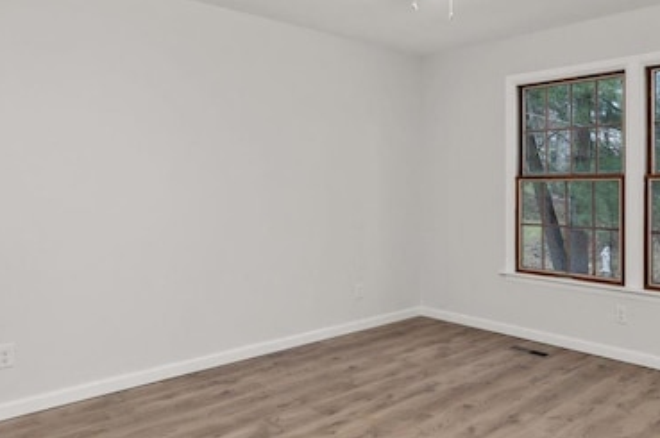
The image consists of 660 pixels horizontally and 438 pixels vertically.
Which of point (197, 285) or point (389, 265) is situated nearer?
point (197, 285)

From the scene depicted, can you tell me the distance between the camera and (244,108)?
4.35m

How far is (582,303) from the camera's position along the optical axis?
14.1 feet

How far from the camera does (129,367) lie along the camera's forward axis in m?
3.92

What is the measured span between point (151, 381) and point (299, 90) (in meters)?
2.33

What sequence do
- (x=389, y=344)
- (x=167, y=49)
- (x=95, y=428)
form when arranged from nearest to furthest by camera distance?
(x=95, y=428), (x=167, y=49), (x=389, y=344)

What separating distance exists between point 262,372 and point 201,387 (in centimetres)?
42

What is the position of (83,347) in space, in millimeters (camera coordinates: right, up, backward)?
(-1434, -754, -3735)

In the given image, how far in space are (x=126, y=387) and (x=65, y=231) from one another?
40.7 inches

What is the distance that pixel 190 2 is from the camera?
13.2 ft

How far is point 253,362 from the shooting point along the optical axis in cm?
435

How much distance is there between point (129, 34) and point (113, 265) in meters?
1.43

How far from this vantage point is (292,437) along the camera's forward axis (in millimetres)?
3056

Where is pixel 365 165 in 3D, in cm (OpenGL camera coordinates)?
(33, 47, -512)

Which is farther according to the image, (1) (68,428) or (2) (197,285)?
(2) (197,285)

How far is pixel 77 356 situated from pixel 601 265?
3602 mm

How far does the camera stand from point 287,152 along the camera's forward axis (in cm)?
461

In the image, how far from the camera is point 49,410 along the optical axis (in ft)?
11.7

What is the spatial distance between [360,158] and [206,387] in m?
2.24

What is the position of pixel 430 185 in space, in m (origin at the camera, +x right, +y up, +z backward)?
(0.96, 0.32, -5.49)

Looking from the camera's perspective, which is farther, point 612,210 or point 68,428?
point 612,210

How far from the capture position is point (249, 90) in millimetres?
4372

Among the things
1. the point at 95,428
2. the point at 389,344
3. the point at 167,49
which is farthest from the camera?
the point at 389,344
